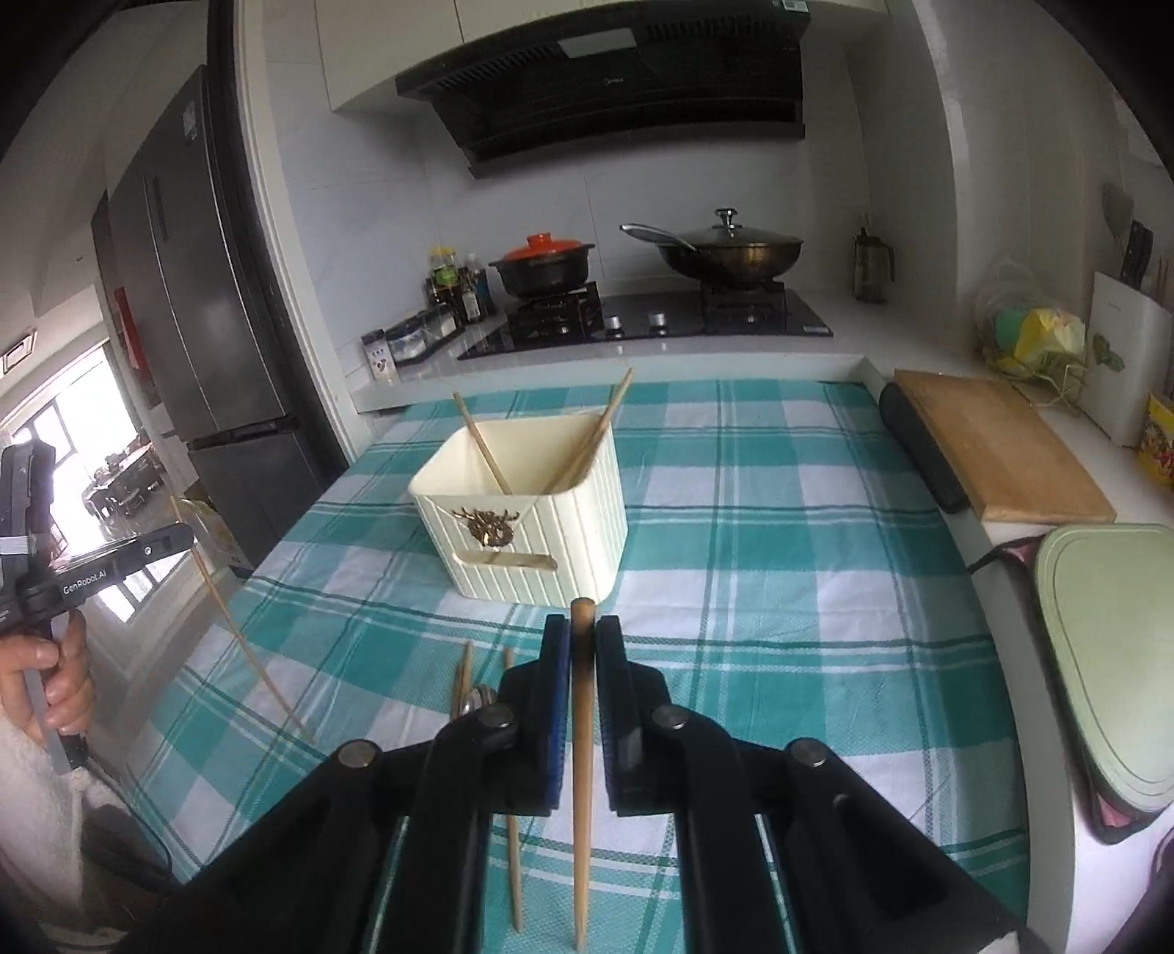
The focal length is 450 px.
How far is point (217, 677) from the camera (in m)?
0.37
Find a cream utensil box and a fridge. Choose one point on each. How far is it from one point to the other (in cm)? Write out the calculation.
Cream utensil box: pixel (536, 548), depth: about 35.4 cm
Fridge: pixel (221, 365), depth: about 89.0 cm
Offset in the image plane: about 102.2 cm
Depth offset = 89.0 - 35.4 = 53.6 cm
Total distance = sqrt(offset in the image plane^2 + depth offset^2) = sqrt(102.2^2 + 53.6^2) = 115.4 cm
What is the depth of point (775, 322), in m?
0.76
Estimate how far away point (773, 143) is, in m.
0.80
